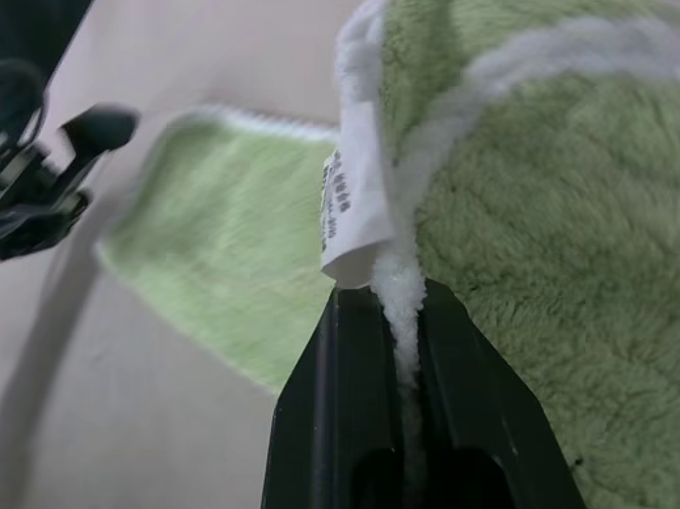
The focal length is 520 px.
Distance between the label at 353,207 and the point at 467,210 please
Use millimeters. Roughly 33 mm.
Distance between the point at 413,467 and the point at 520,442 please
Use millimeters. Roughly 14 mm.
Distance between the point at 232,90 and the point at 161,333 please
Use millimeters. Roughly 157 mm.
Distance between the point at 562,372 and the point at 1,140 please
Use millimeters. Roughly 328 mm.
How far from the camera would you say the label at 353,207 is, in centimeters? It's roughly 8 cm from the lens.
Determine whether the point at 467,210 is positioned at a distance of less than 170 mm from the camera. Yes.
